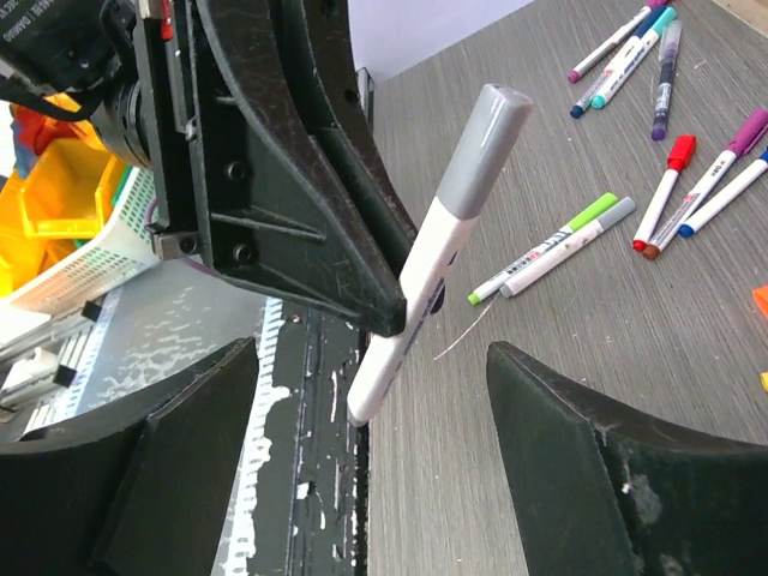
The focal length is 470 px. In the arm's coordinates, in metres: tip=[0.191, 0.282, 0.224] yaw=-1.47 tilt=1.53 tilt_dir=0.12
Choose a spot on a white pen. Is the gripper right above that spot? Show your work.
White pen: at (502, 108)
Spot straight below the gripper: (374, 353)
Error right in the picture: about 0.060 m
Error up in the picture: about 0.016 m
Picture right, in the arm's axes = (cos(yaw), sin(yaw)) = (cos(-1.47), sin(-1.47)) = (0.101, -0.995)
Picture up, in the arm's axes = (-sin(yaw), cos(yaw)) = (0.995, 0.101)
Move = error right * picture right + error up * picture up = 0.060 * (0.101, -0.995) + 0.016 * (0.995, 0.101) = (0.022, -0.058) m
Target = tip + move = (0.191, 0.282) + (0.022, -0.058) = (0.213, 0.224) m
Distance to move = sqrt(0.022^2 + (-0.058)^2) = 0.062 m
Lined up (within 0.02 m)? 0.062 >= 0.02, so no
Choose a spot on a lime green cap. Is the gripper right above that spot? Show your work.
Lime green cap: at (606, 201)
Spot straight below the gripper: (374, 353)
Error right in the picture: about 0.105 m
Error up in the picture: about 0.207 m
Picture right, in the arm's axes = (cos(yaw), sin(yaw)) = (cos(-1.47), sin(-1.47)) = (0.101, -0.995)
Picture up, in the arm's axes = (-sin(yaw), cos(yaw)) = (0.995, 0.101)
Move = error right * picture right + error up * picture up = 0.105 * (0.101, -0.995) + 0.207 * (0.995, 0.101) = (0.217, -0.084) m
Target = tip + move = (0.191, 0.282) + (0.217, -0.084) = (0.408, 0.198) m
Distance to move = sqrt(0.217^2 + (-0.084)^2) = 0.233 m
Lined up (within 0.02 m)? 0.233 >= 0.02, so no
